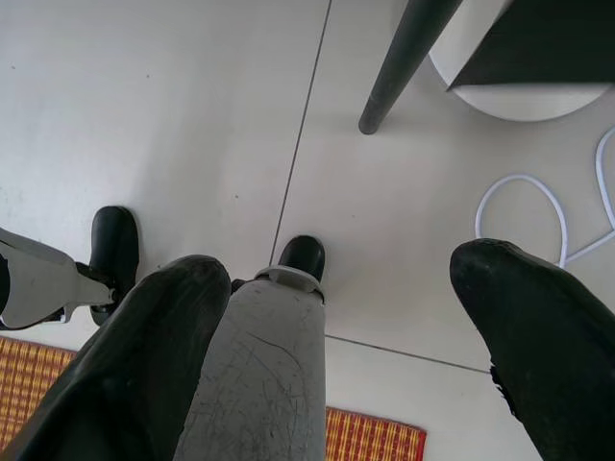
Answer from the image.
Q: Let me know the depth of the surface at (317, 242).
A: Roughly 59.8 centimetres from the viewpoint.
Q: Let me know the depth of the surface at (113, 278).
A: Roughly 59.3 centimetres from the viewpoint.
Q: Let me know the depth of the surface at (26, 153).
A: Roughly 60.8 centimetres from the viewpoint.
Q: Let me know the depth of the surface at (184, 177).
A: Roughly 60.3 centimetres from the viewpoint.
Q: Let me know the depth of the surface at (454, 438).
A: Roughly 58.3 centimetres from the viewpoint.
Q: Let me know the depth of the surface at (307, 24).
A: Roughly 60.2 centimetres from the viewpoint.
